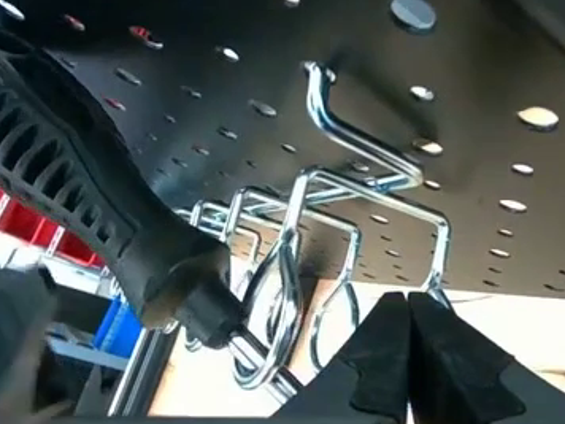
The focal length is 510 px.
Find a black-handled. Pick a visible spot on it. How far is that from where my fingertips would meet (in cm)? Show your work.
Where the fingertips would meet: pixel (408, 309), depth ≈ 10.9 cm
Black-handled: pixel (26, 123), depth ≈ 10.7 cm
Ahead = object depth − fingertip depth = 10.7 − 10.9 = -0.2 cm
Right of the fingertips ≈ -8.1 cm
Down from the fingertips ≈ -3.9 cm
Distance = √(ahead² + right² + down²) = √((-0.2)² + (-8.1)² + (-3.9)²) = 9.0 cm
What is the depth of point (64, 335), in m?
2.19
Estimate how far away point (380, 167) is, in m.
0.11
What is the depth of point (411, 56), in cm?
7.4
